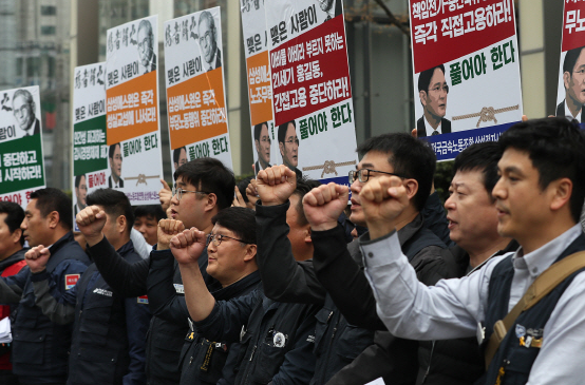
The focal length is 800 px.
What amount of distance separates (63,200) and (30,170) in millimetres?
2499

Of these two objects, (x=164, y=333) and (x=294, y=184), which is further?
(x=164, y=333)

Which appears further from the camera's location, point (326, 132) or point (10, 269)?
point (10, 269)

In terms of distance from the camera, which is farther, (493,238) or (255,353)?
(255,353)

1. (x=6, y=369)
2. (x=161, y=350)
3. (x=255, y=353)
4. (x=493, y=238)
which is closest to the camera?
(x=493, y=238)

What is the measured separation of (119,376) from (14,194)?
3.93 metres

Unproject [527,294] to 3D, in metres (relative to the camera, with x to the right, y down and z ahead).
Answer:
(0.62, 0.27, 2.11)

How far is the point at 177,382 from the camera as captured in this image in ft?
15.4

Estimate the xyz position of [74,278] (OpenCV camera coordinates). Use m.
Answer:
(-1.51, 0.60, 5.57)

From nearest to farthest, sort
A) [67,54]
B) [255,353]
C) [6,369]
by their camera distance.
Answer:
1. [255,353]
2. [6,369]
3. [67,54]

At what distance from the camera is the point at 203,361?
422cm

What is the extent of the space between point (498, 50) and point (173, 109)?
3.26 m

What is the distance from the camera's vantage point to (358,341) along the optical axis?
3067 millimetres

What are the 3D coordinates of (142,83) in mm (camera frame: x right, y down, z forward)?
(-1304, -943, 6939)

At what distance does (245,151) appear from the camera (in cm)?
1202

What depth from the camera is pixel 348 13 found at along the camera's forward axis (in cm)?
1234

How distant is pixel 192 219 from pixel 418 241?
2.10m

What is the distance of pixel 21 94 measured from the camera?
28.1 ft

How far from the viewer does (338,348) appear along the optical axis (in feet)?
10.3

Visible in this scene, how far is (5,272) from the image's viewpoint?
6.51 m

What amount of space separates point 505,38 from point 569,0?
432 mm

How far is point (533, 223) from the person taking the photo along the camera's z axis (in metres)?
2.13

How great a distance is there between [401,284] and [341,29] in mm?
2882
